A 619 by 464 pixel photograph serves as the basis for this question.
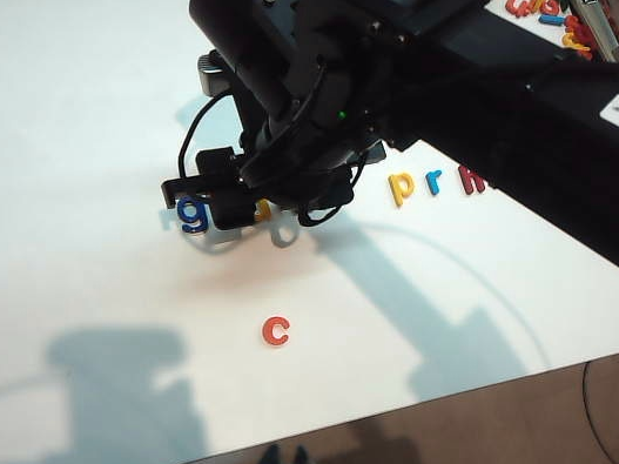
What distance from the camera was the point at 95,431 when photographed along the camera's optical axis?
0.399m

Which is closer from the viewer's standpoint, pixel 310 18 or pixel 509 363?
pixel 310 18

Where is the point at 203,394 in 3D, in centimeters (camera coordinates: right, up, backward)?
(-8.3, -12.8, -42.2)

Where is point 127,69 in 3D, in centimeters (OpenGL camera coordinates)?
(-16.1, 14.4, -49.2)

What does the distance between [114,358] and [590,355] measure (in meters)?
0.433

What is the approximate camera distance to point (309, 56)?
0.768 ft

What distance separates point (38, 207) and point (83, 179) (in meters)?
0.041

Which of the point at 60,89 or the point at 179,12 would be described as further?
the point at 179,12

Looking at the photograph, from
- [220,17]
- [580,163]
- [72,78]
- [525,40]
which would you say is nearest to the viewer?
[580,163]

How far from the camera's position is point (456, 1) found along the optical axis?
8.14 inches

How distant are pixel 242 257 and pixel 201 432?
144 millimetres

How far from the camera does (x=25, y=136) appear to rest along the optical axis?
1.493ft

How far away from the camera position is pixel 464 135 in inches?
7.94

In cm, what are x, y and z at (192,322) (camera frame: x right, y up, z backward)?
(-9.5, -7.4, -43.7)

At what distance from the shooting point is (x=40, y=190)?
0.444 m

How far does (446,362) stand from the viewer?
47.2 centimetres

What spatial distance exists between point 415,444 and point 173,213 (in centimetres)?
91.8

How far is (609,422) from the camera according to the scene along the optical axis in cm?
126.7

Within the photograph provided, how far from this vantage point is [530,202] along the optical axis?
0.197m

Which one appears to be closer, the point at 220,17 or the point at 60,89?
the point at 220,17

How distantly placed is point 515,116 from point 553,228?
40.0 cm

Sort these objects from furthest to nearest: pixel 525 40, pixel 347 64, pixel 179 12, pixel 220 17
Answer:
pixel 179 12 > pixel 220 17 > pixel 347 64 > pixel 525 40

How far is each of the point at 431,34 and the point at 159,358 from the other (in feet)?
1.072
